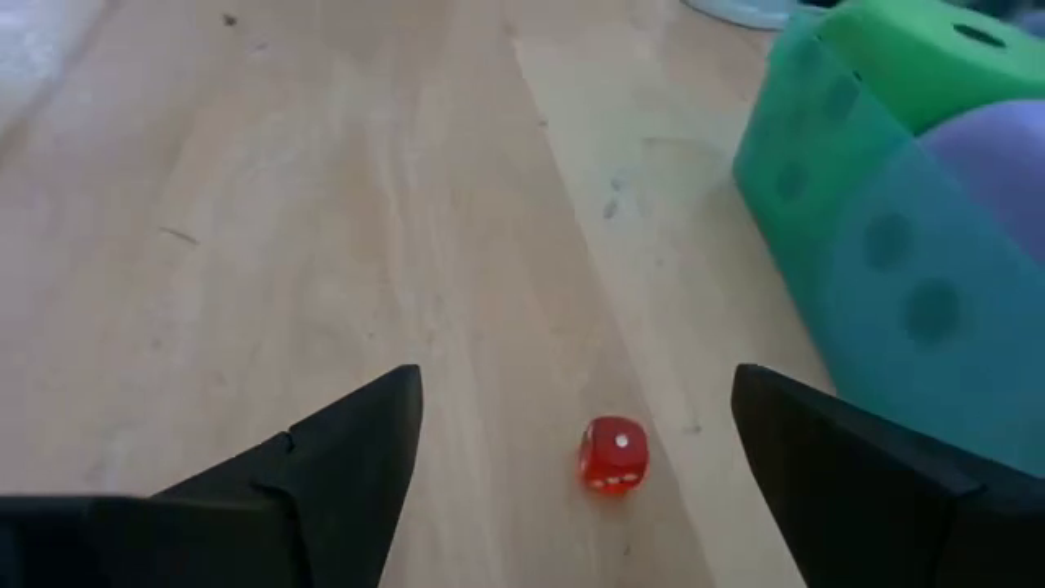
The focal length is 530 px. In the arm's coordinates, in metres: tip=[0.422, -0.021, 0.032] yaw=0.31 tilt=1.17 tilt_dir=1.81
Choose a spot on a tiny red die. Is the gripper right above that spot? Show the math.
Tiny red die: at (614, 454)
Where the gripper would land: (544, 469)
Offset right in the image ≈ 0.015 m
Offset up in the image ≈ 0.000 m
Image right, in the arm's axes = (cos(yaw), sin(yaw)) = (cos(0.31), sin(0.31)) = (0.952, 0.305)
Image up, in the arm's axes = (-sin(yaw), cos(yaw)) = (-0.305, 0.952)
Move = offset right * image right + offset up * image up = 0.015 * (0.952, 0.305) + 0.000 * (-0.305, 0.952) = (0.014, 0.005) m
New position = tip + move = (0.422, -0.021) + (0.014, 0.005) = (0.436, -0.016) m
Distance to move = sqrt(0.014^2 + 0.005^2) = 0.015 m
Lined up (within 0.02 m)? 0.015 < 0.02, so yes
